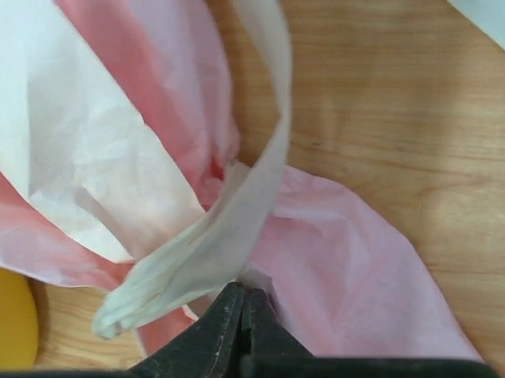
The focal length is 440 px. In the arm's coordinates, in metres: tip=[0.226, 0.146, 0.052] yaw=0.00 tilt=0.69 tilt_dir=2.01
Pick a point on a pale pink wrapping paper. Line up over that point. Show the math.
Pale pink wrapping paper: at (360, 303)
Going straight down, the gripper lands at: (266, 273)
Error right in the image ≈ 0.036 m
Error up in the image ≈ -0.010 m
Image right, in the arm's axes = (cos(yaw), sin(yaw)) = (cos(0.00), sin(0.00)) = (1.000, 0.000)
Image up, in the arm's axes = (-sin(yaw), cos(yaw)) = (0.000, 1.000)
Move = error right × image right + error up × image up = 0.036 × (1.000, 0.000) + (-0.010) × (0.000, 1.000) = (0.036, -0.010) m
New position = tip + move = (0.226, 0.146) + (0.036, -0.010) = (0.262, 0.136) m
Length of the move = √(0.036² + (-0.010)²) = 0.037 m
Already lined up (within 0.02 m)? 0.037 ≥ 0.02, so no
